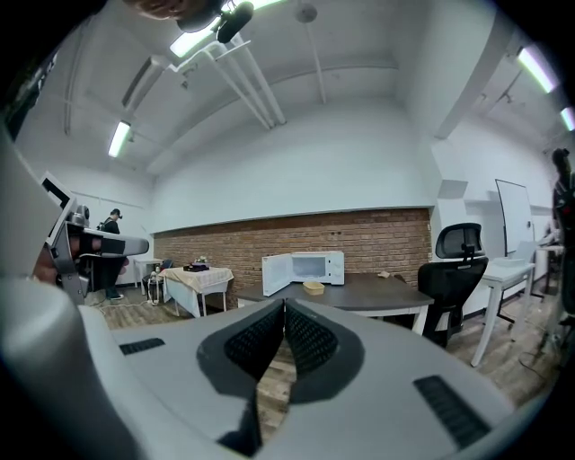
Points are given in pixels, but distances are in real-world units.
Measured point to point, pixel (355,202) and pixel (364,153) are 1.9 ft apart.
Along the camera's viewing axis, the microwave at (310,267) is 3.7 ft out.
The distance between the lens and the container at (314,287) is 2.8 ft.
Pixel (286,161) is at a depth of 5.0 ft.
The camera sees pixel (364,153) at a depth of 4.1 ft.
